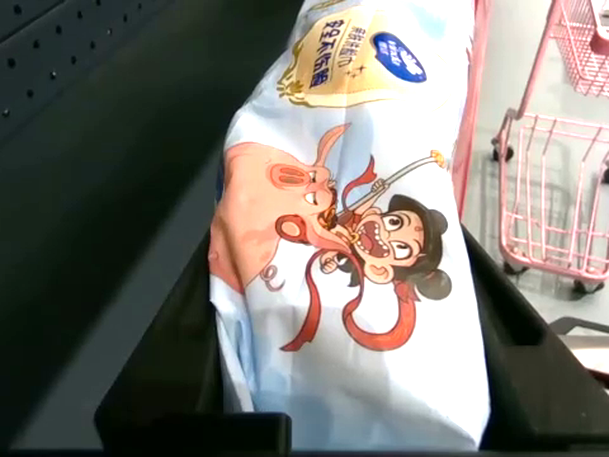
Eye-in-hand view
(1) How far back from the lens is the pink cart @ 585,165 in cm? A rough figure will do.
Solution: 159cm.
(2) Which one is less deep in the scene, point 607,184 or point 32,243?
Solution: Point 32,243.
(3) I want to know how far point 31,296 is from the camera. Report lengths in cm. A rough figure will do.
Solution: 22cm.
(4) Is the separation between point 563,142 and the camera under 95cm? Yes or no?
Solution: No.
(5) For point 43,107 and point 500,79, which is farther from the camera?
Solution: Point 500,79.
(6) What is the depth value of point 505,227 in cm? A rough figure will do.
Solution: 138cm.
